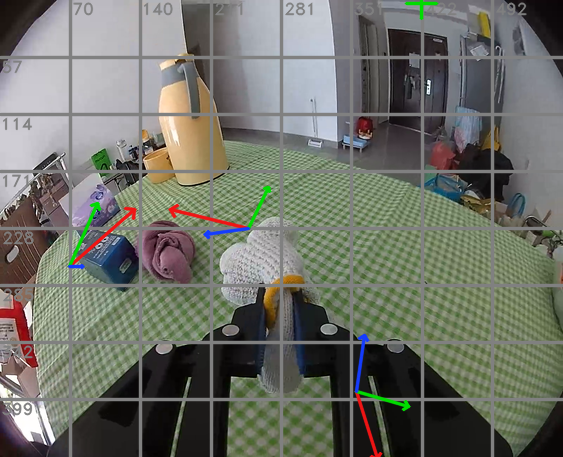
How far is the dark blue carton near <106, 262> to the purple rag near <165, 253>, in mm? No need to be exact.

108

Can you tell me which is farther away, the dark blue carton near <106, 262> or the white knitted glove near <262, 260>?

dark blue carton

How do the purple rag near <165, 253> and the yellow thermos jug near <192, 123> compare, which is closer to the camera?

purple rag

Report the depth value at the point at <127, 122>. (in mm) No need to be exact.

1721

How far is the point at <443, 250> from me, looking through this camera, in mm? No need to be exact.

254

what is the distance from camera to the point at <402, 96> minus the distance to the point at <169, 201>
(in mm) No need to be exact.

2682

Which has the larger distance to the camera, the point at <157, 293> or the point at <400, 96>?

point at <400, 96>

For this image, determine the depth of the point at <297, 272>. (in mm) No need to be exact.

113

